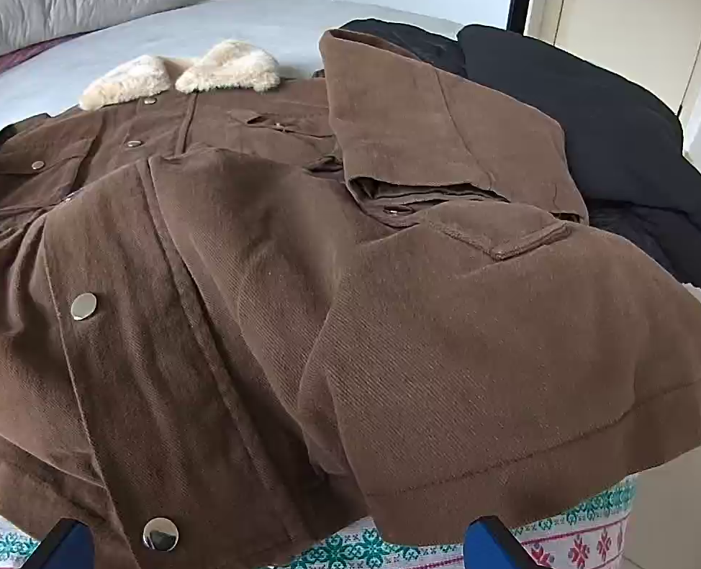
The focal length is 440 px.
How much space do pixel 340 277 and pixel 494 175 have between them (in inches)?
5.33

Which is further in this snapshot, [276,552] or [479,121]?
[479,121]

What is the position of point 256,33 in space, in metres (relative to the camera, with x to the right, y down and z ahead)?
(-0.181, -0.587, 0.889)

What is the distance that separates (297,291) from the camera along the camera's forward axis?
185 millimetres

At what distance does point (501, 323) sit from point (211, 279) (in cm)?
13.4

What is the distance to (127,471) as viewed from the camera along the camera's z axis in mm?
155

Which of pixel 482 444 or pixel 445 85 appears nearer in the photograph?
pixel 482 444

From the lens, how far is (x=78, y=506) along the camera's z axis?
159mm

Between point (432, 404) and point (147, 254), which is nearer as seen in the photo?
point (432, 404)

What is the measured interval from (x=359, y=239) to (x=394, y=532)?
120 millimetres

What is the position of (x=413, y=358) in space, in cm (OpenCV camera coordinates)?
(2.2, 2.5, 15.2)

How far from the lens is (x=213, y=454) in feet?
0.56

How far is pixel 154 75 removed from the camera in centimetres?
49.1

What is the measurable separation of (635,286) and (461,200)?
0.09m

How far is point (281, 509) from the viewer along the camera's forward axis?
167mm

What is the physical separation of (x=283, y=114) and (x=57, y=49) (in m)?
1.15

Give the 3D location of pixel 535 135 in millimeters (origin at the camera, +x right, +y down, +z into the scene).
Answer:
(131, -110, 284)

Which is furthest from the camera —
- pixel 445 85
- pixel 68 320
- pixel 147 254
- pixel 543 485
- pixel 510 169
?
pixel 445 85

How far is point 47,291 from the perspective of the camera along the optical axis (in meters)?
0.19

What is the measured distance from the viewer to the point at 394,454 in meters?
0.15

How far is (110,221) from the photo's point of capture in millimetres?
220

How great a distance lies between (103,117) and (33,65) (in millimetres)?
880

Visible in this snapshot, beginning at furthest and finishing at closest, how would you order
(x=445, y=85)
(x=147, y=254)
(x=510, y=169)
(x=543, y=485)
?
(x=445, y=85) > (x=510, y=169) > (x=147, y=254) > (x=543, y=485)
